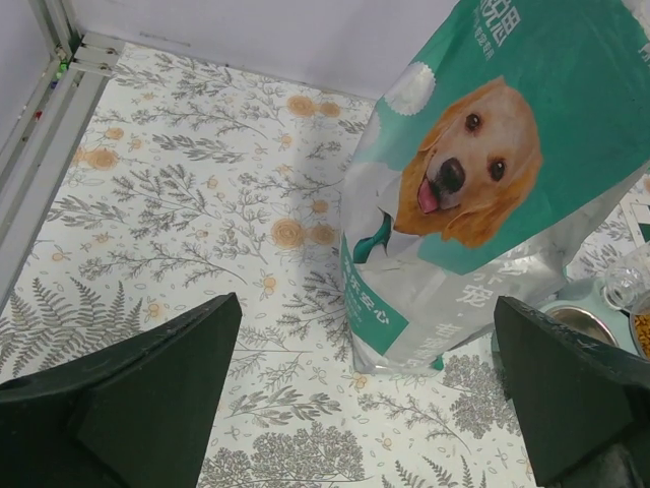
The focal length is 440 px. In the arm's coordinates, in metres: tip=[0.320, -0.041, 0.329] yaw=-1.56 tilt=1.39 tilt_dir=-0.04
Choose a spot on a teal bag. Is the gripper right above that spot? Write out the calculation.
Teal bag: pixel (538, 101)
Where the gripper would land: (273, 425)
Error right in the picture ≈ 0.097 m
Error up in the picture ≈ 0.131 m
Picture right, in the arm's axes = (cos(yaw), sin(yaw)) = (cos(-1.56), sin(-1.56)) = (0.011, -1.000)
Picture up, in the arm's axes = (-sin(yaw), cos(yaw)) = (1.000, 0.011)
Move = error right × picture right + error up × picture up = 0.097 × (0.011, -1.000) + 0.131 × (1.000, 0.011) = (0.132, -0.096) m
Goal = tip + move = (0.320, -0.041) + (0.132, -0.096) = (0.452, -0.137) m
Distance to move = √(0.132² + (-0.096)²) = 0.163 m
Lined up (within 0.02 m)? 0.163 ≥ 0.02, so no
